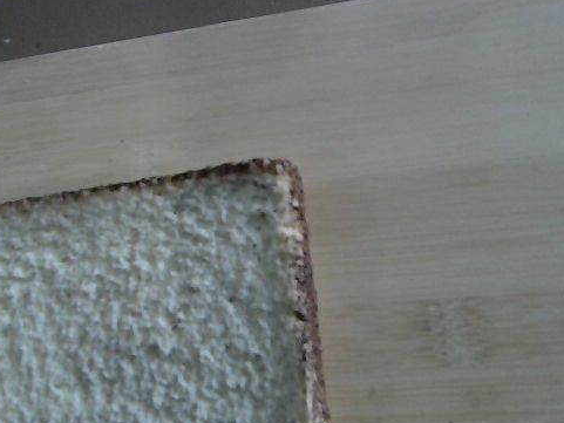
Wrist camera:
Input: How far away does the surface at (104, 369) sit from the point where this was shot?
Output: Approximately 5.5 in
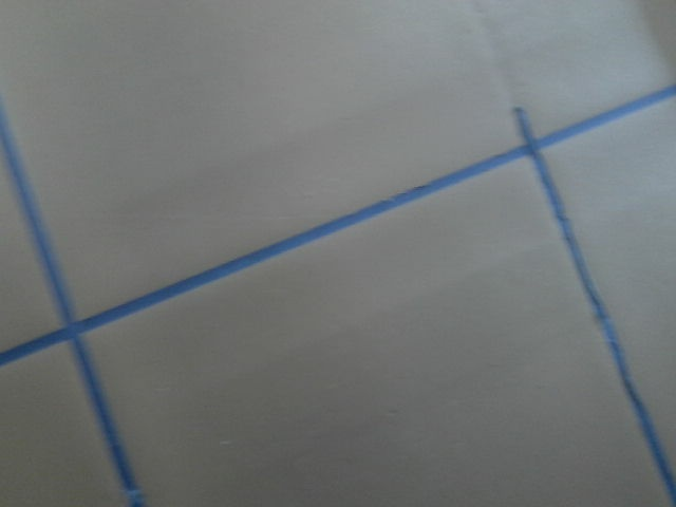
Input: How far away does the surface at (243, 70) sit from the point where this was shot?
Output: Approximately 16.0 in
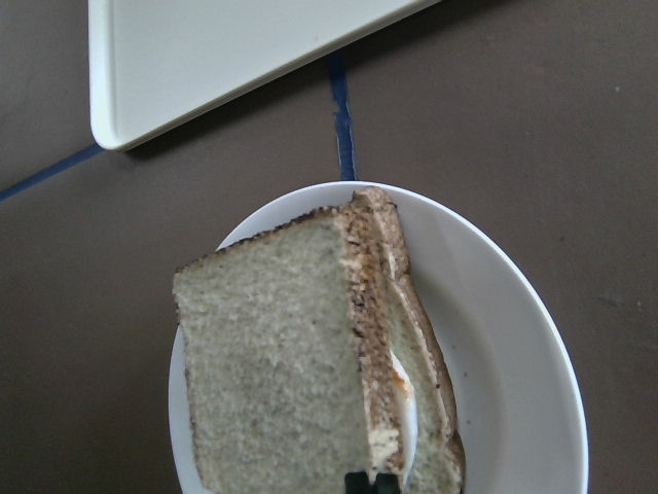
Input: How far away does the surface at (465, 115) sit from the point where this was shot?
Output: Approximately 8.6 in
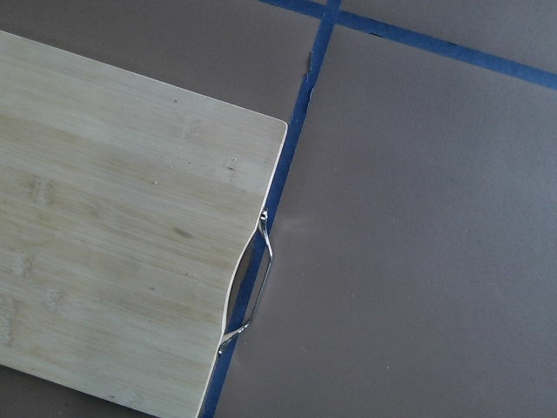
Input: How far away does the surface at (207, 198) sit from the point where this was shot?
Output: Approximately 11.7 in
